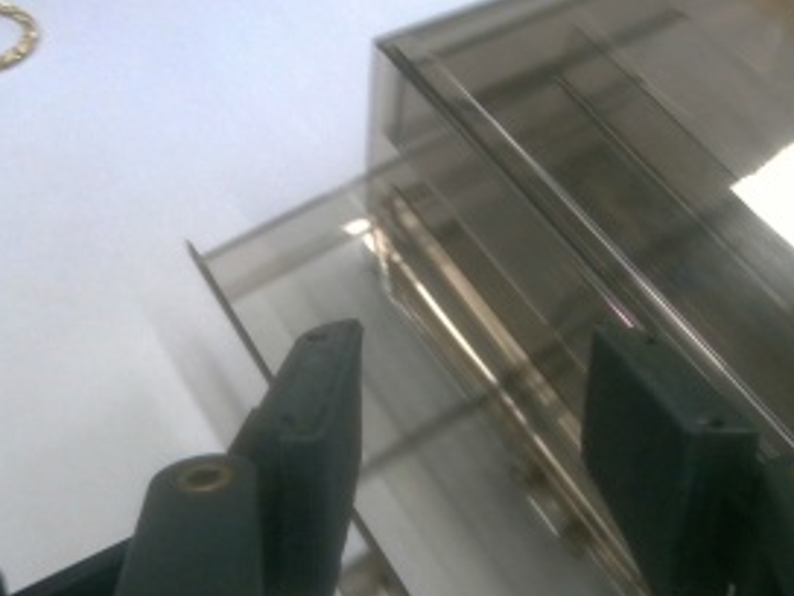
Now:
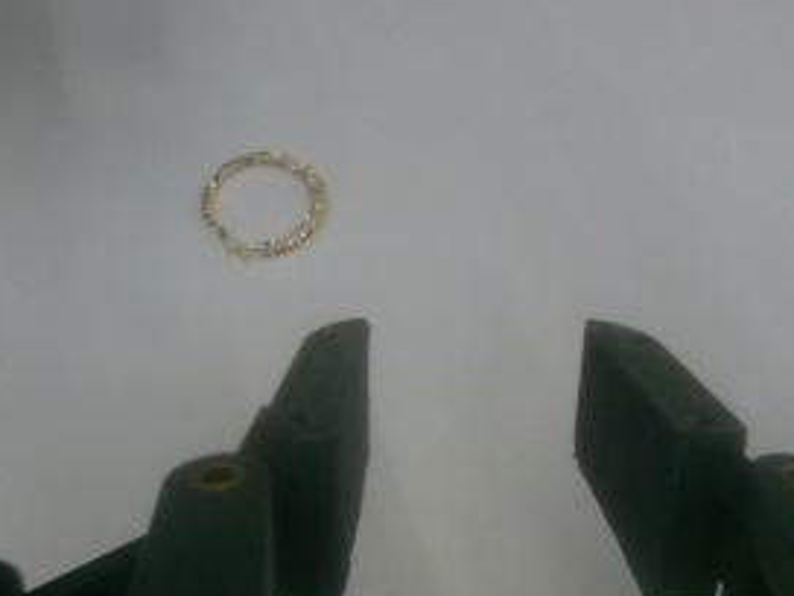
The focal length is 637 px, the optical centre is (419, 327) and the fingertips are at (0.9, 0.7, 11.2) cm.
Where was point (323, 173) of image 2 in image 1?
[33, 13]
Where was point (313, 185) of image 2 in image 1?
[25, 20]
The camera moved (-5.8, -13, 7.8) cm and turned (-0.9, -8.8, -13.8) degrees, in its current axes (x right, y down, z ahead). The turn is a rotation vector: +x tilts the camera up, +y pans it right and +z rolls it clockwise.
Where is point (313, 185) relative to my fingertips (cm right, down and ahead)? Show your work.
In image 1: (25, 20)
Lens distortion: small
With the camera's turn undone = (25, 20) rotated by (0.9, 8.8, 13.8) degrees = (224, -40)
Disparity in y = -40 - 185 = -225 px
Pixels from centre = -40 - 327 = -367 px
Depth = (focal length * move down - pixels from centre * move ahead) / disparity = (637 * (-13) - (-367) * 7.8) / (-225) = (-8281 - (-2862.6)) / (-225) = -5418.4 / (-225) = 24.1 cm
Right of the camera = (x - centre x) * depth / focal length = (313 - 419) * 24.1 / 637 = -4.0 cm
Down from the camera = (y - centre y) * depth / focal length = (185 - 327) * 24.1 / 637 = -5.4 cm
Offset = (right, down, depth) - fingertips = (-4.0, -5.4, 24.1) - (0.9, 0.7, 11.2) = (-4.9, -6.1, 12.9) cm
Would closing now pinch that exact spot? no
